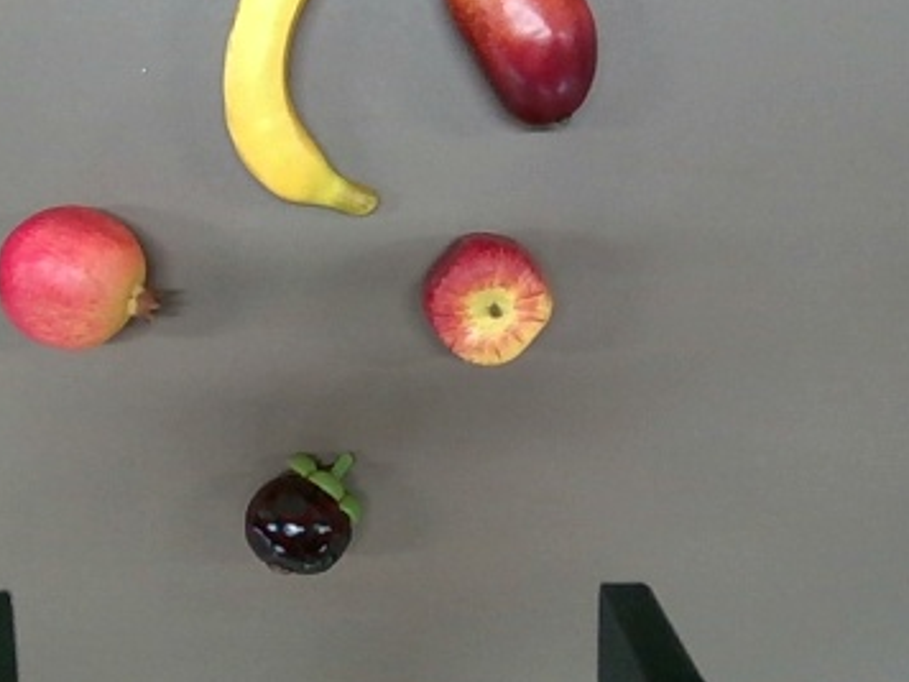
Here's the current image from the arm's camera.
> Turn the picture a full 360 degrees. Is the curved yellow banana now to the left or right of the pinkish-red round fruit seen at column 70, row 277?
Right
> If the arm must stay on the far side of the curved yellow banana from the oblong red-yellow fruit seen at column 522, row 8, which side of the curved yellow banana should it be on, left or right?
Left
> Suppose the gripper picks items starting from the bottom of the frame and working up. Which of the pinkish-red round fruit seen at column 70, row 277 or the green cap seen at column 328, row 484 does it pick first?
The green cap
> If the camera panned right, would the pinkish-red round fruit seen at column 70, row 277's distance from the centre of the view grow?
Yes
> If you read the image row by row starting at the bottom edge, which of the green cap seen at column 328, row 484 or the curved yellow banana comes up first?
The green cap
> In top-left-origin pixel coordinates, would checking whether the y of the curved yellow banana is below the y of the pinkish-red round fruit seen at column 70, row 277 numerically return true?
Yes
